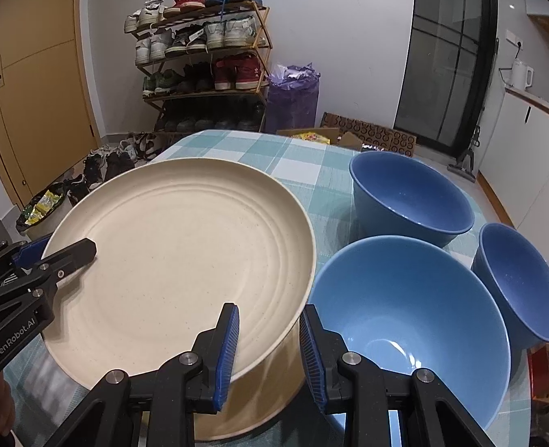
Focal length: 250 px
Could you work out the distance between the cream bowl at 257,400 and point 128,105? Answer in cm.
About 201.0 centimeters

